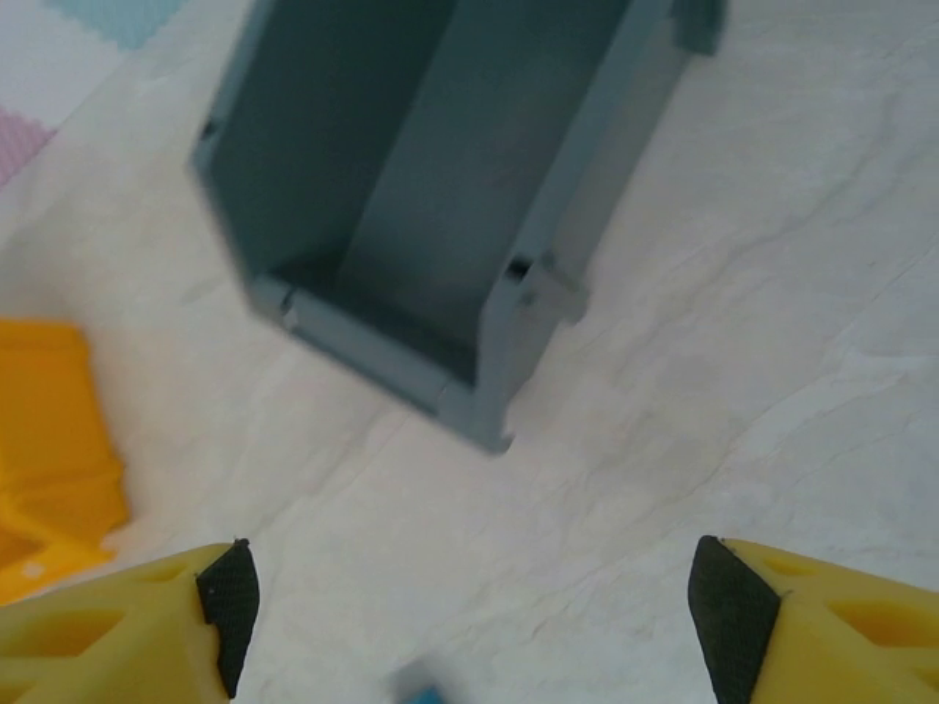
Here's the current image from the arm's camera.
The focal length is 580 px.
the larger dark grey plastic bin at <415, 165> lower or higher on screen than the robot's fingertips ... higher
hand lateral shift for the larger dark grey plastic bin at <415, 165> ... left 0.029 meters
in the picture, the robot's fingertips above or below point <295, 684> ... above
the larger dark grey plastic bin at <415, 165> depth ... 0.321 meters
